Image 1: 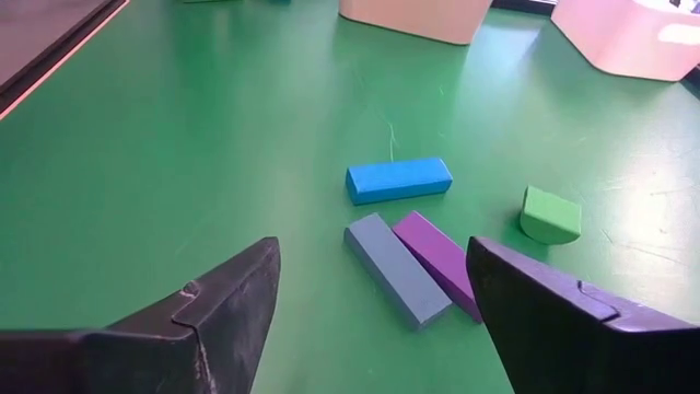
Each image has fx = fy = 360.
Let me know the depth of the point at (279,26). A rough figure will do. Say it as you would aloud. Forty-three centimetres.
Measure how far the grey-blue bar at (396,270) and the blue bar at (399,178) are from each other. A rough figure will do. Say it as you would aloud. Eight centimetres.
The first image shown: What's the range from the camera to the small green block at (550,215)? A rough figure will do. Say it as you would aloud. Twenty-four centimetres.
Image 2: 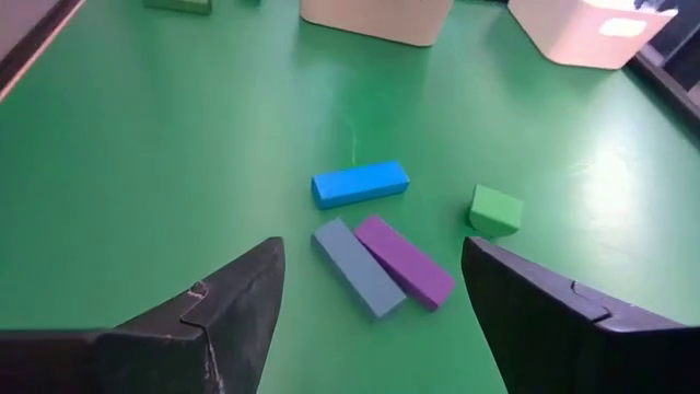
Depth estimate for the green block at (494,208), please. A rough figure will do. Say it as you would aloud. Twenty-seven centimetres.
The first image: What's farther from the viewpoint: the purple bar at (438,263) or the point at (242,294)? The purple bar at (438,263).
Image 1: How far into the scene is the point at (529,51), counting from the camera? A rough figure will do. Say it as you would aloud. Forty-seven centimetres.
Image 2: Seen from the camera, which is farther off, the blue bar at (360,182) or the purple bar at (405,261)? The blue bar.
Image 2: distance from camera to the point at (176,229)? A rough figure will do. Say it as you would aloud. Twenty-five centimetres.
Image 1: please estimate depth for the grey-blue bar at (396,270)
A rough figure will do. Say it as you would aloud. Twenty-one centimetres.
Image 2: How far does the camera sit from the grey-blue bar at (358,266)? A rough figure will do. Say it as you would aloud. Twenty-four centimetres.
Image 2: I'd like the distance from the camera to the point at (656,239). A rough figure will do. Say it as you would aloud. Thirty-one centimetres.
